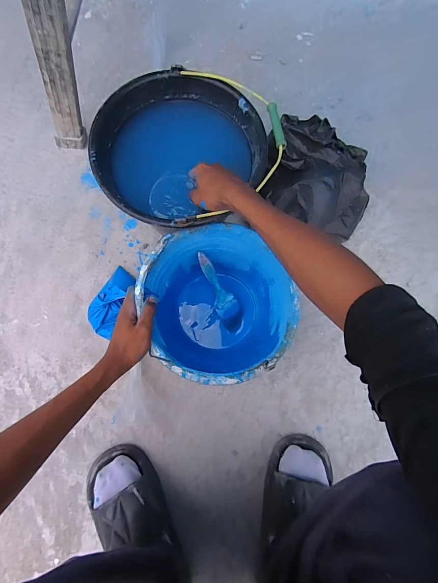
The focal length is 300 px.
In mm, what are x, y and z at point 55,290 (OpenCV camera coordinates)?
(-336, -2, 616)

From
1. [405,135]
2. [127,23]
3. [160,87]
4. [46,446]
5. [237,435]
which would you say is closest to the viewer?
[46,446]

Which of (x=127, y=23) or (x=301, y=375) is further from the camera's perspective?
(x=127, y=23)

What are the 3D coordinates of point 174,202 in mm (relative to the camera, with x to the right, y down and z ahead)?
(-74, -150, 501)

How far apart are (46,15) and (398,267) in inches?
30.55

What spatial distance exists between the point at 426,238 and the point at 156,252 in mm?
605

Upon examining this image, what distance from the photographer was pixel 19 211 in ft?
2.126

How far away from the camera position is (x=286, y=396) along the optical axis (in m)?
0.597

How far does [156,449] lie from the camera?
0.573 meters

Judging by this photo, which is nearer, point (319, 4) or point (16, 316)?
point (16, 316)

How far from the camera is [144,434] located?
577mm

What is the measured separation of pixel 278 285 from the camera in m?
0.503

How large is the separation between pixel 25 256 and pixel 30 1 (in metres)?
0.419

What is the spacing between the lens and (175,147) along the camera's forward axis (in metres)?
0.631

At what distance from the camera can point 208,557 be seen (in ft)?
1.795

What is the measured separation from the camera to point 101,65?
2.450 feet

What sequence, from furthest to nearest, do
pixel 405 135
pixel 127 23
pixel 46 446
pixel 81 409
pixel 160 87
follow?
1. pixel 127 23
2. pixel 405 135
3. pixel 160 87
4. pixel 81 409
5. pixel 46 446

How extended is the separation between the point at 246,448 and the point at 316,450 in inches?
5.11

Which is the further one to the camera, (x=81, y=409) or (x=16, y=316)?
(x=16, y=316)

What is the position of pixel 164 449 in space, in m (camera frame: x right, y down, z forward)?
(-0.105, 0.304, 0.574)

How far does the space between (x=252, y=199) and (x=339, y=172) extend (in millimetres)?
302

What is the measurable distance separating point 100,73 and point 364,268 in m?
0.809

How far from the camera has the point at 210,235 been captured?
19.84 inches
